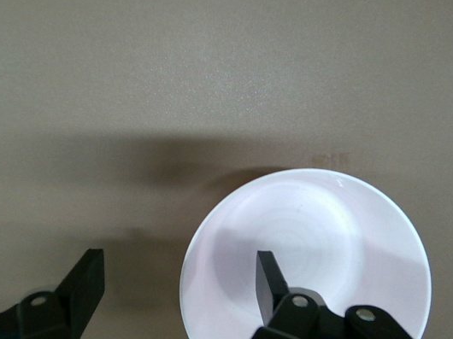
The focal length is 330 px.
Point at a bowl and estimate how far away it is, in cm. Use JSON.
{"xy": [326, 246], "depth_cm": 19.6}
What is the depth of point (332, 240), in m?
0.20
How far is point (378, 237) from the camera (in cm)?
17.6
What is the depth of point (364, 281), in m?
0.19
